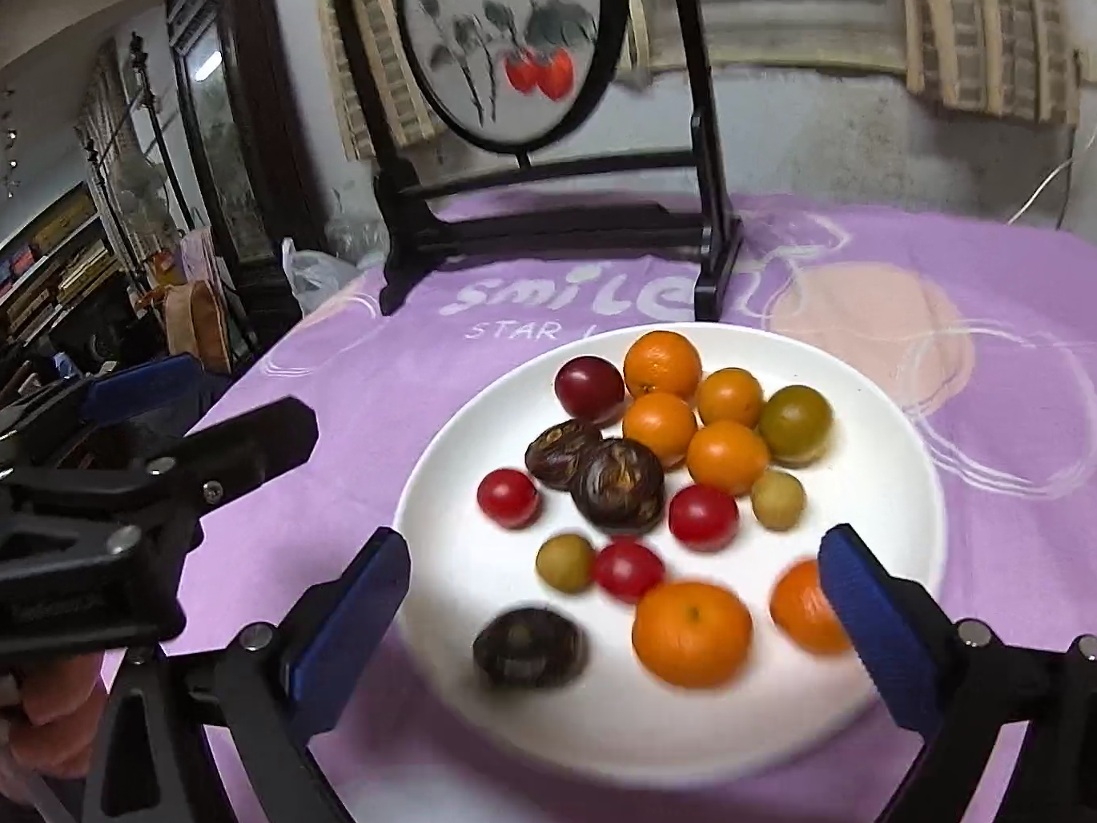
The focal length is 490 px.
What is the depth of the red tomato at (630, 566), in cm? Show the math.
Real span: about 2.5 cm
Edges: (603, 590), (650, 549)
Span in the image = sqrt((650 - 603)^2 + (590 - 549)^2) = 62 px
Depth = focal length * real span / span in the image = 490 * 2.5 / 62 = 19.8 cm
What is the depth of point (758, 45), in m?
0.74
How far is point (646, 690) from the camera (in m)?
0.16
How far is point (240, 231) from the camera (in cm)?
126.7
